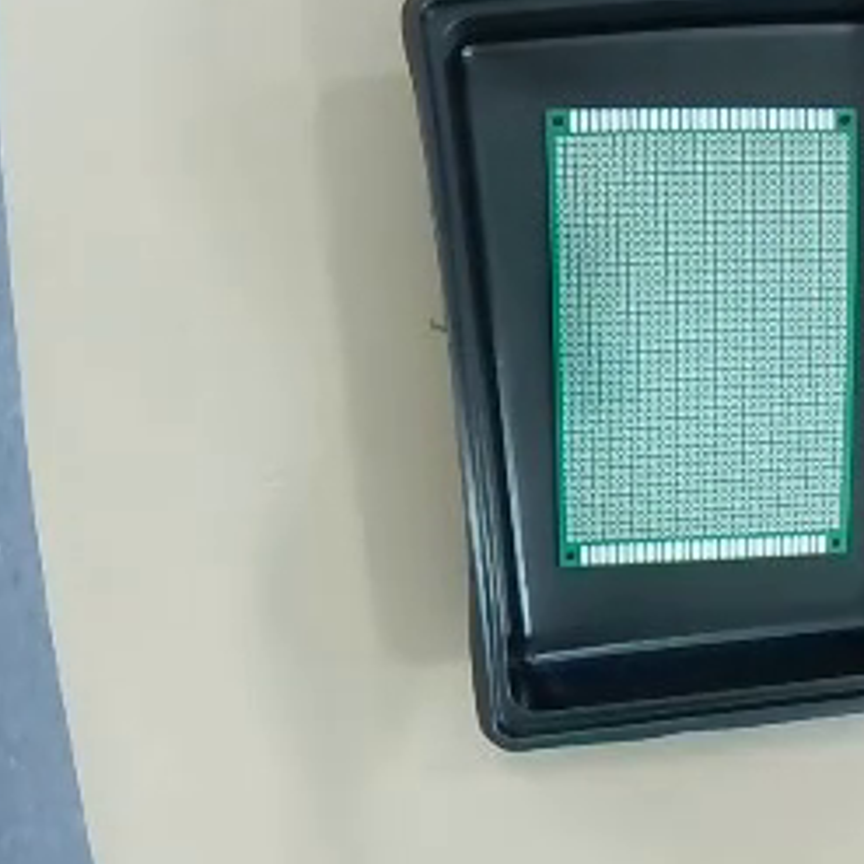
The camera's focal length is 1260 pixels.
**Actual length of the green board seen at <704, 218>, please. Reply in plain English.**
Best guess, 11.9 cm.

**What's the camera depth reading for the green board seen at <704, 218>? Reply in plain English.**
Depth: 30.5 cm.

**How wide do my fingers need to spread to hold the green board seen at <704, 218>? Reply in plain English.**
Roughly 7.8 cm.

